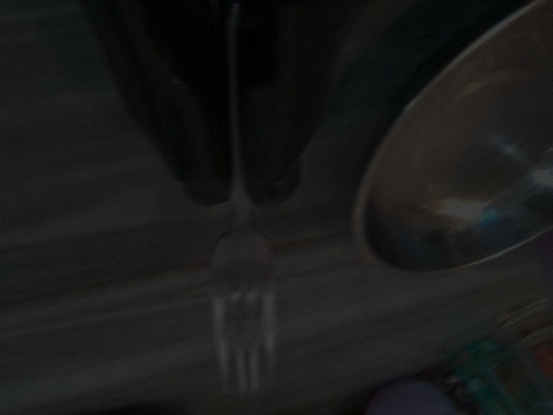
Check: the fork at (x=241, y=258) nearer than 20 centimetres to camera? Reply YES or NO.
YES
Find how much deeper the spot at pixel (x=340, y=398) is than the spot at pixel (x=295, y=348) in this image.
Around 16.4 centimetres, I think.
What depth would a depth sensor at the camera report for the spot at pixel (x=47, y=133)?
11.6 centimetres, roughly.
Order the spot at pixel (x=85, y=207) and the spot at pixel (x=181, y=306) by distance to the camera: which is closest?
Pretty sure it's the spot at pixel (x=85, y=207).
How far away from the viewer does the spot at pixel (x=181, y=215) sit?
The camera is 15.7 centimetres from the spot at pixel (x=181, y=215).
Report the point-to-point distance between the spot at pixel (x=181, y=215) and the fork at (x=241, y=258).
It's about 4.4 centimetres.
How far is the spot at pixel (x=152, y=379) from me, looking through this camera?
27.7 centimetres, roughly.
